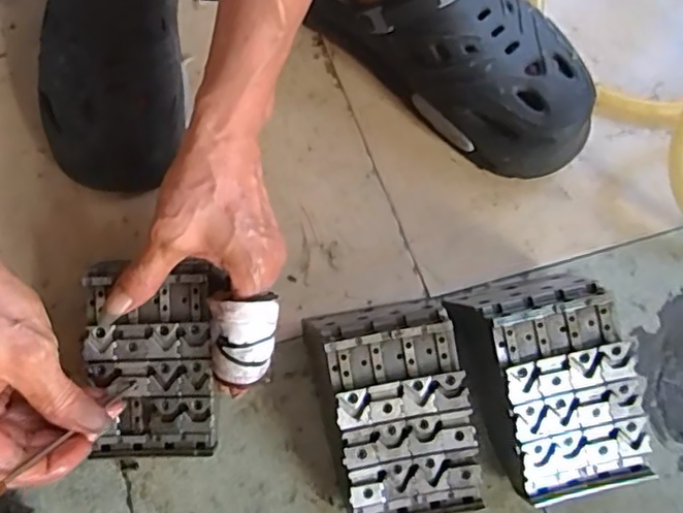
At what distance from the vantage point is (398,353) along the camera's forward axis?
0.379 metres

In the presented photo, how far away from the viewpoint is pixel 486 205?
487 millimetres

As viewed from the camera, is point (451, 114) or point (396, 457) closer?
point (396, 457)

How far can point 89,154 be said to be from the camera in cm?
41.1

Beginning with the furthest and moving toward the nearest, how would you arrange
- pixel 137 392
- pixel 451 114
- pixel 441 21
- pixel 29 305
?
1. pixel 451 114
2. pixel 441 21
3. pixel 137 392
4. pixel 29 305

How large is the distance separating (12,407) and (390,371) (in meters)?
0.218

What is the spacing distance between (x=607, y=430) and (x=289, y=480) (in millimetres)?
198

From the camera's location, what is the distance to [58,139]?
433mm

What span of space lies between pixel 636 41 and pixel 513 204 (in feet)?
0.685

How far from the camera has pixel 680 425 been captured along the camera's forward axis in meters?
0.443

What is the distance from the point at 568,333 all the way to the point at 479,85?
18.2cm

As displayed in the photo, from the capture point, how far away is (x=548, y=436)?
1.285 ft

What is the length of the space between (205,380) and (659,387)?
308 mm

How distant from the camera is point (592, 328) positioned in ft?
1.307

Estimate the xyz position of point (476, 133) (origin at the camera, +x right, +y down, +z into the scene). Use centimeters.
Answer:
(9.9, -9.4, 47.2)

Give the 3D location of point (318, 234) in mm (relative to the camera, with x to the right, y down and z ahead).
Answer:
(-19, -17, 461)

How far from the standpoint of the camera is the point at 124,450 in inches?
14.80

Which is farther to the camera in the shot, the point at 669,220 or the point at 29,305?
the point at 669,220

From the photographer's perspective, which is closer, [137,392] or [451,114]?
[137,392]

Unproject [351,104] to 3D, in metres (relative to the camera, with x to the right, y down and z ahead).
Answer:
(0.006, -0.128, 0.509)

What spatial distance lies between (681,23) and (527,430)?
412mm

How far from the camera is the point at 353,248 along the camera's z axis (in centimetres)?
46.0

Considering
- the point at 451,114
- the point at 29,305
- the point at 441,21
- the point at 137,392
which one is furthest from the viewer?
the point at 451,114
